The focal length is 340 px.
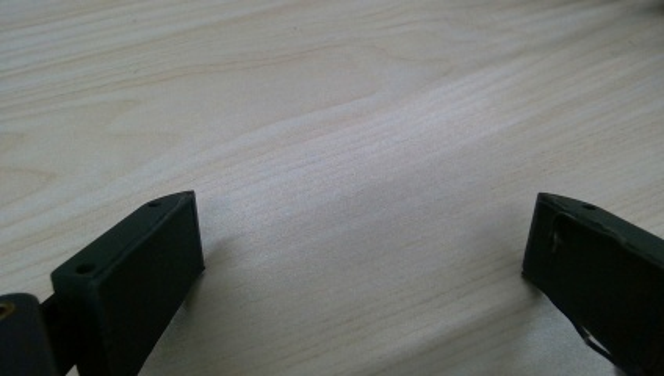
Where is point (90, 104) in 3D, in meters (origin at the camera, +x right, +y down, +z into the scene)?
(-0.091, -0.032, 0.127)

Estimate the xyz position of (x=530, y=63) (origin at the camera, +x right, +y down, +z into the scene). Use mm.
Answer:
(79, -50, 135)

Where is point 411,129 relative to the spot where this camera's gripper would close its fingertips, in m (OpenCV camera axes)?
(0.019, -0.029, 0.008)

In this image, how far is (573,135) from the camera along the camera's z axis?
12.0 cm

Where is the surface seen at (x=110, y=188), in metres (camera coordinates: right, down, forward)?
(-0.073, 0.000, 0.111)

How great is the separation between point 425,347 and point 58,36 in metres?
0.184

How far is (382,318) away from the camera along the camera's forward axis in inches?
3.69

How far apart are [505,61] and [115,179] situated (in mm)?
151

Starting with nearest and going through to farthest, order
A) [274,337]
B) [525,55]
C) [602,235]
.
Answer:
1. [602,235]
2. [274,337]
3. [525,55]

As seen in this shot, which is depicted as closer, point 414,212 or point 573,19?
point 414,212

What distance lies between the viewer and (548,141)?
0.119 m

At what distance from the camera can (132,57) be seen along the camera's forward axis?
5.40 inches

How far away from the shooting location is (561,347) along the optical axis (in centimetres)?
9.1

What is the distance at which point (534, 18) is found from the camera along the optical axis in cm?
14.7

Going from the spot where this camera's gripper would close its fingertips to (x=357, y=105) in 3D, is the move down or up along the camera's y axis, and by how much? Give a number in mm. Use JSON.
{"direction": "up", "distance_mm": 38}

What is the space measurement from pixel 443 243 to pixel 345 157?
4.2 centimetres

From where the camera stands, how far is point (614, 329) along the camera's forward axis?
6.2 centimetres

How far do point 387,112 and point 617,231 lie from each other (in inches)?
3.12

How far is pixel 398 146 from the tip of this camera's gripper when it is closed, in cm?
2.6

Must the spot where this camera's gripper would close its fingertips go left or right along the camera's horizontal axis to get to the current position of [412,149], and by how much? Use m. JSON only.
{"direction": "right", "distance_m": 0.018}

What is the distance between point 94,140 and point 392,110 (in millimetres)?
107

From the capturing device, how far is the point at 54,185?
0.367 ft

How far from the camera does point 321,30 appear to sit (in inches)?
5.65

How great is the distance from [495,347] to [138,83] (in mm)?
151

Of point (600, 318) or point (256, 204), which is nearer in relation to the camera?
point (600, 318)

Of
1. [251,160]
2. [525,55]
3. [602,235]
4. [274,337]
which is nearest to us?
[602,235]
